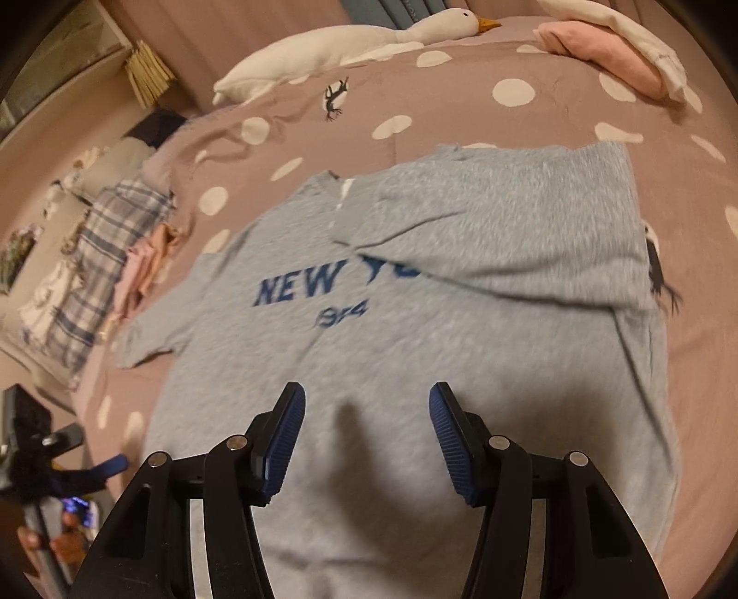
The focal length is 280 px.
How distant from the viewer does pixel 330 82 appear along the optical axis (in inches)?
16.88

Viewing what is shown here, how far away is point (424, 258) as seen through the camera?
18.6cm

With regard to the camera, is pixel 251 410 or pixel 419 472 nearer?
pixel 419 472

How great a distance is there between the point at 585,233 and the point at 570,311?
47 mm

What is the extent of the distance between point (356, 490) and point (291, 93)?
2.243 feet

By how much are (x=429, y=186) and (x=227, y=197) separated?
0.474 m

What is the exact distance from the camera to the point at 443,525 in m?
0.102

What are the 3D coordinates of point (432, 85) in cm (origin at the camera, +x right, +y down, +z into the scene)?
(10.4, -37.6, 33.8)

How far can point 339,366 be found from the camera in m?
0.172

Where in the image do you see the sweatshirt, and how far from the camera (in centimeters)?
(415, 322), 16.9 centimeters

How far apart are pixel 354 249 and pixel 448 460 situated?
0.182m

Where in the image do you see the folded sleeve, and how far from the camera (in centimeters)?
(507, 221), 16.8 centimeters

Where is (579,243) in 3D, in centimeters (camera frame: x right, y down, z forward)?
(11.8, -4.1, 12.3)

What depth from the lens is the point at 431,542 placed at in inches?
3.92

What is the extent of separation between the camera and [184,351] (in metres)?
0.277

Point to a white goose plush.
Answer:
(346,41)

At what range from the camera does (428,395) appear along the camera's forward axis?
0.463 feet

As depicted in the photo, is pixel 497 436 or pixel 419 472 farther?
pixel 419 472

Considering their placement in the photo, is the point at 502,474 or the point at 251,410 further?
the point at 251,410

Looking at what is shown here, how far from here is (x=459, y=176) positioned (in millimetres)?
213
